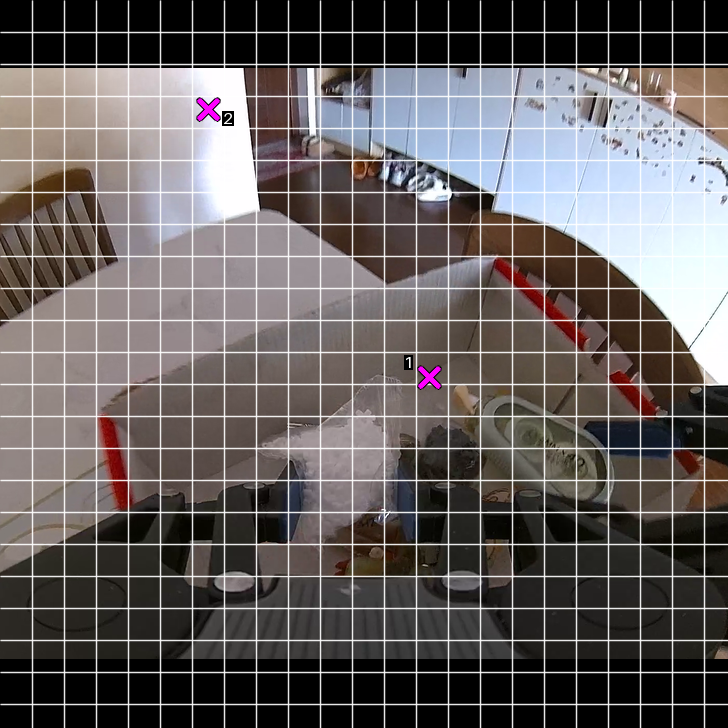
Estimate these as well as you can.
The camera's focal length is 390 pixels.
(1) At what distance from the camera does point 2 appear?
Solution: 35.8in
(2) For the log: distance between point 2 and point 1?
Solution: 43.2in
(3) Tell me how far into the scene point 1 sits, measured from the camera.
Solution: 12.9in
